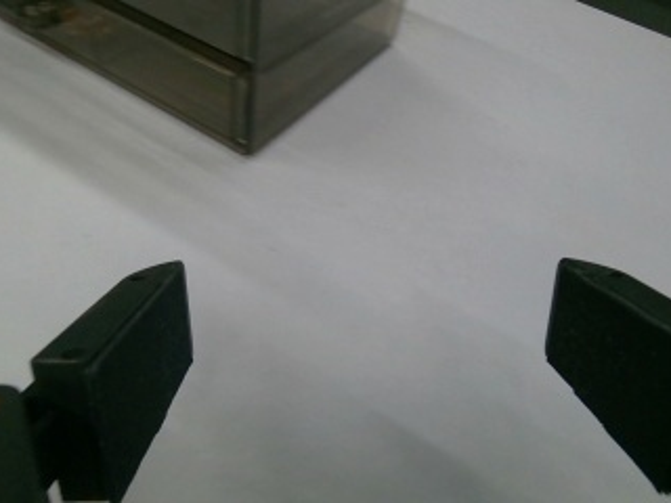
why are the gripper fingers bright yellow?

They aren't, they're black.

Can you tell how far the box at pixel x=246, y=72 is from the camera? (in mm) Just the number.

152

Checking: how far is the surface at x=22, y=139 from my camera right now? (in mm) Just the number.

164

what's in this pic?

A wrist camera view of a mostly bare white surface, with two black gripper fingers at the sides and part of a see-through smoky brown box at the top left.

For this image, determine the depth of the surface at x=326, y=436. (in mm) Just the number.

120

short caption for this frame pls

Open gripper above a white surface

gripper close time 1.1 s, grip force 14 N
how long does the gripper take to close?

The gripper takes 1.1 s to close.

